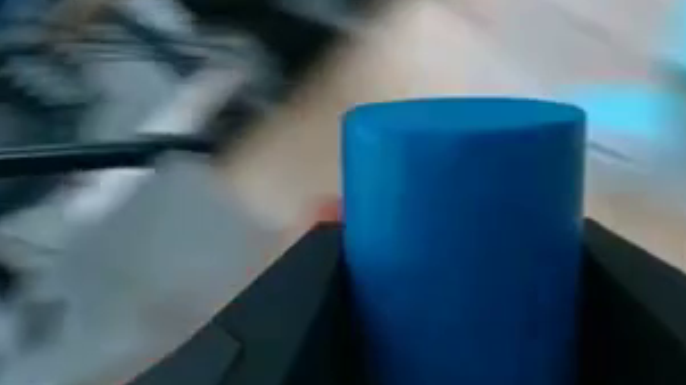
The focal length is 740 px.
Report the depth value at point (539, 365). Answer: 8.4 centimetres
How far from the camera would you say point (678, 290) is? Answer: 7.5 centimetres
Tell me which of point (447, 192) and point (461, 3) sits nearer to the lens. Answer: point (447, 192)
